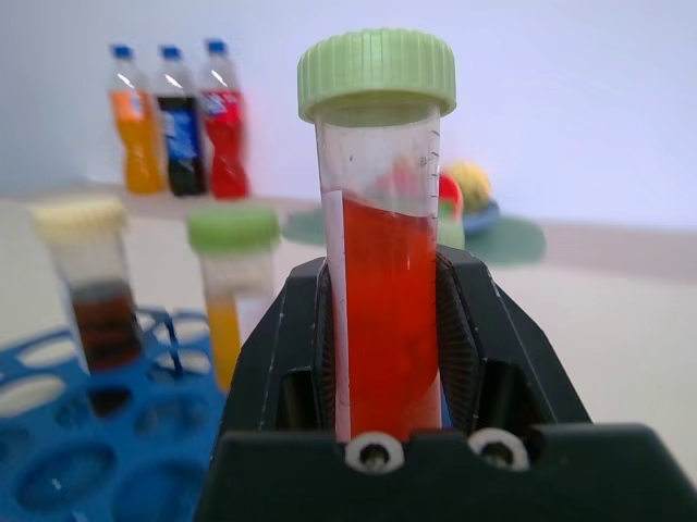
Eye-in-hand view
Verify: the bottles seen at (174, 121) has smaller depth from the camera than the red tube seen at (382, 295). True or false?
False.
